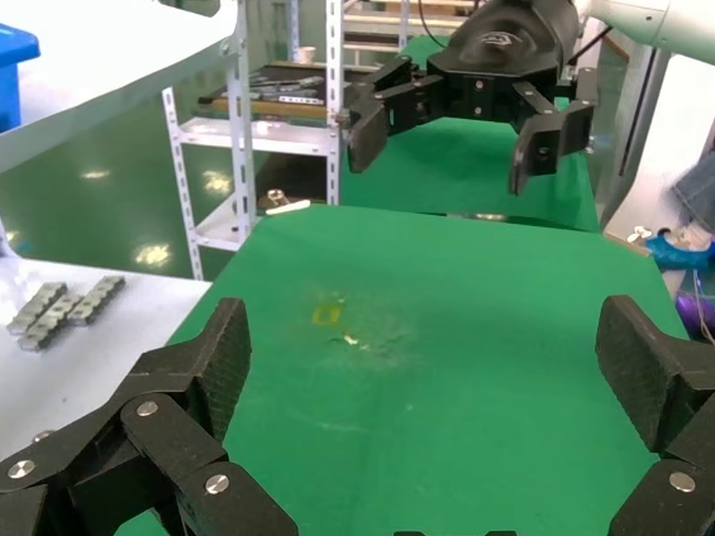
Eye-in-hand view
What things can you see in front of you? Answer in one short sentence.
I can see a green-covered table, white surfaces with grey metal pieces on one of them, a white metal shelving rack, a blue container, and another robot arm with a black gripper.
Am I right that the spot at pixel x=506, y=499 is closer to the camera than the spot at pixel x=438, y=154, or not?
Yes
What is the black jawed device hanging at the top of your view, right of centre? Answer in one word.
Gripper
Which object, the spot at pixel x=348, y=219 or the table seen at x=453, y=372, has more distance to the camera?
spot at pixel x=348, y=219
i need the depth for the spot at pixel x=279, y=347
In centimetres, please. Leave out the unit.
62.0
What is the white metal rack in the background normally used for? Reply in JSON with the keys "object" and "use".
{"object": "white metal rack", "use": "storing and holding items on shelves"}
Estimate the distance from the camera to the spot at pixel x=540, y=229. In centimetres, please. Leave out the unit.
87.4
